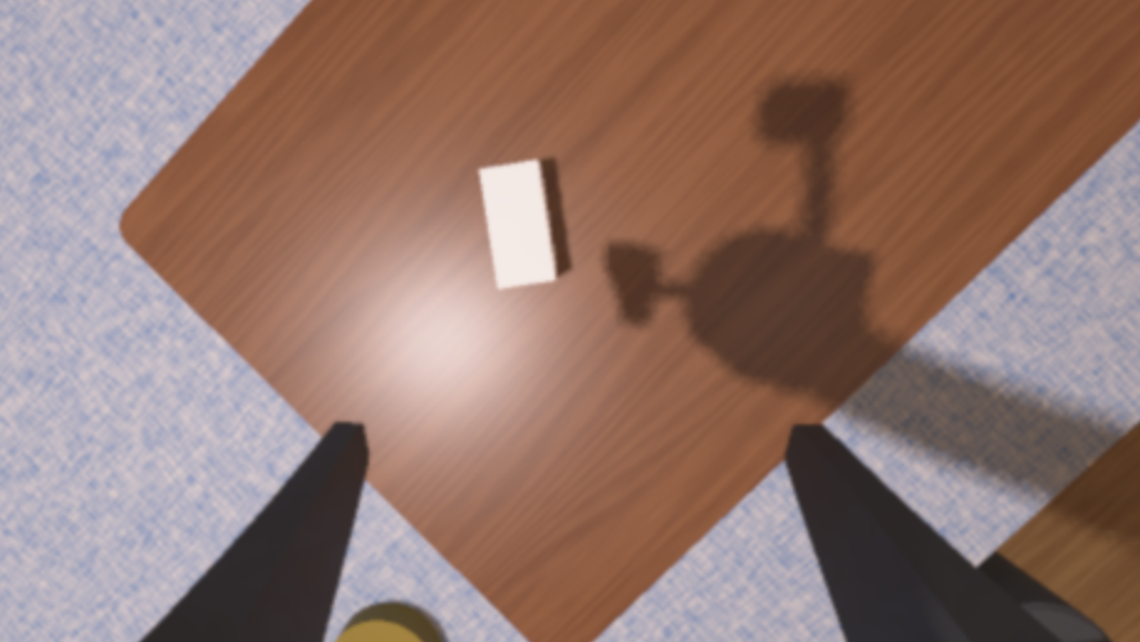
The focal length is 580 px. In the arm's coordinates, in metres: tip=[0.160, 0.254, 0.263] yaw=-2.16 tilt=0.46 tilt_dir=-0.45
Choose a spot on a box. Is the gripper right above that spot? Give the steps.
Box: at (519, 224)
Where the gripper would land: (580, 319)
Error right in the picture ≈ -0.035 m
Error up in the picture ≈ 0.056 m
Picture right, in the arm's axes = (cos(yaw), sin(yaw)) = (cos(-2.16), sin(-2.16)) = (-0.556, -0.831)
Picture up, in the arm's axes = (-sin(yaw), cos(yaw)) = (0.831, -0.556)
Move = error right × picture right + error up × picture up = -0.035 × (-0.556, -0.831) + 0.056 × (0.831, -0.556) = (0.066, -0.002) m
Target = tip + move = (0.160, 0.254) + (0.066, -0.002) = (0.226, 0.252) m
Length of the move = √(0.066² + (-0.002)²) = 0.066 m
Lined up (within 0.02 m)? 0.066 ≥ 0.02, so no
